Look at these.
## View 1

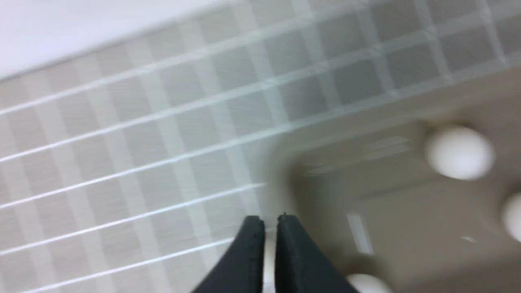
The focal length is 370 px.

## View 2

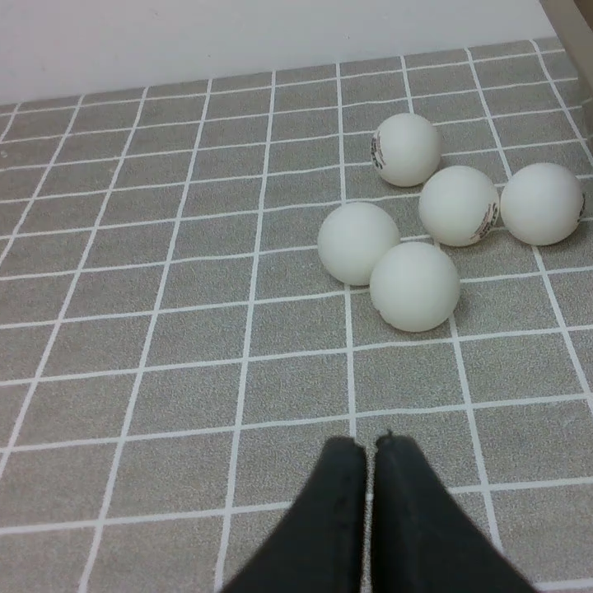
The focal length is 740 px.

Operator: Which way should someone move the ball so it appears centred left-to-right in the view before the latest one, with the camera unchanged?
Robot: left
